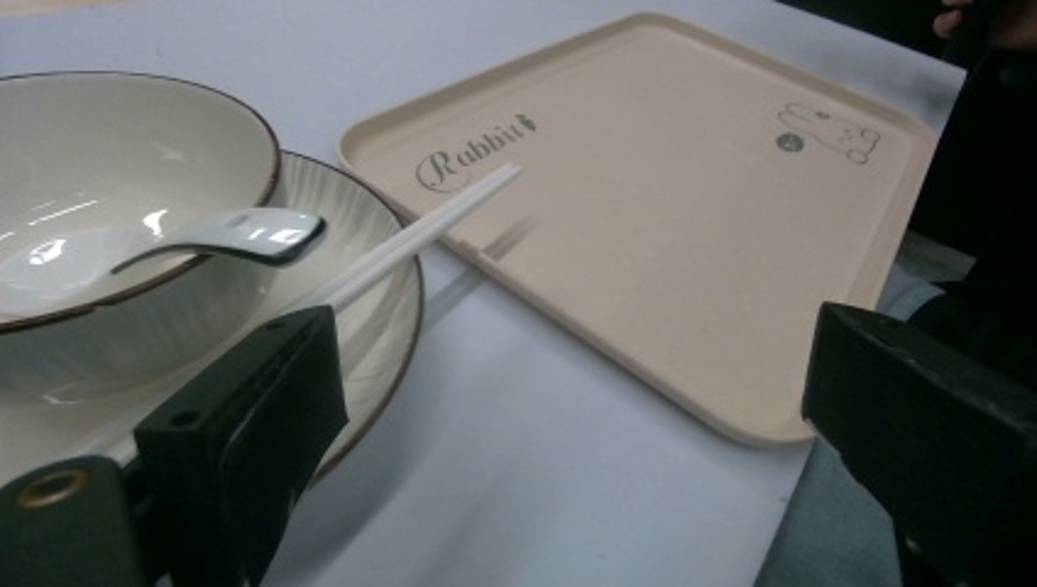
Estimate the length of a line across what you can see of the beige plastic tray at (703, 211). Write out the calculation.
Actual span ≈ 26.8 cm
Edge pixels: (440, 93), (874, 302)
Span in the image = √((874 − 440)² + (302 − 93)²) = 482 px
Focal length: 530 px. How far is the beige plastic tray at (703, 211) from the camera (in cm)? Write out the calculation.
Depth = focal length × actual span ÷ span in the image = 530 × 26.8 ÷ 482 = 29.5 cm
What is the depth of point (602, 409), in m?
0.20
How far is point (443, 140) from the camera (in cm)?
30.9
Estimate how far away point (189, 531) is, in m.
0.06
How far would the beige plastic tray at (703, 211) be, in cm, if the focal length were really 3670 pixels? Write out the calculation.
Depth = focal length × actual span ÷ span in the image = 3670 × 26.8 ÷ 482 = 204.1 cm
